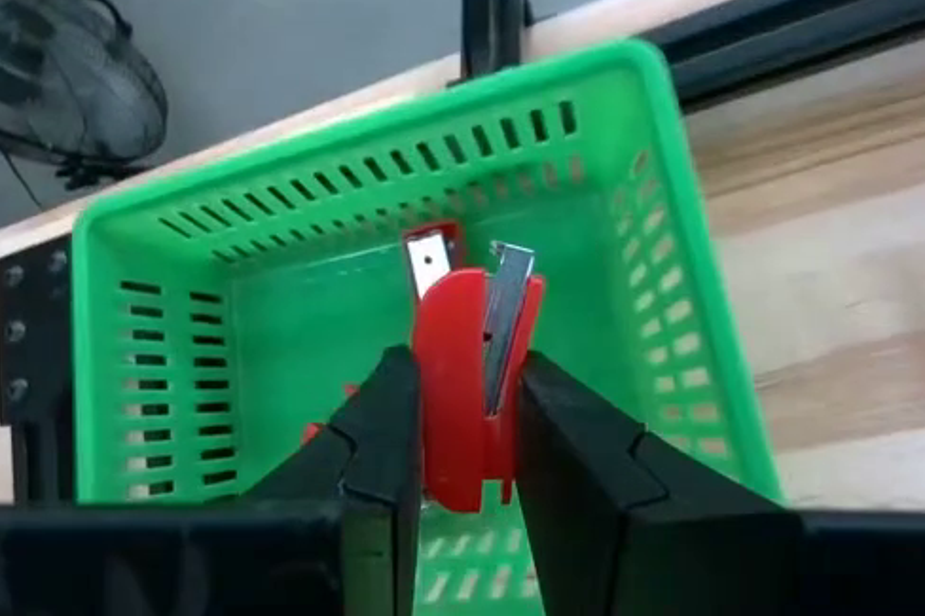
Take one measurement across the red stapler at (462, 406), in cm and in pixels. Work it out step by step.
Actual span: about 3.8 cm
Endpoints: (447, 508), (484, 270)
Span in pixels = sqrt((484 - 447)^2 + (508 - 270)^2) = 241 px
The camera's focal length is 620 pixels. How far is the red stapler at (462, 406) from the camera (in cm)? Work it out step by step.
Depth = focal length * actual span / span in pixels = 620 * 3.8 / 241 = 9.8 cm
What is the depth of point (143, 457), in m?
0.16
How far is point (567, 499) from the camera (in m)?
0.08
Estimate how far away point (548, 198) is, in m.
0.18
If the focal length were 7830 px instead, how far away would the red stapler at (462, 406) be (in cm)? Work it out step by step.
Depth = focal length * actual span / span in pixels = 7830 * 3.8 / 241 = 123.5 cm
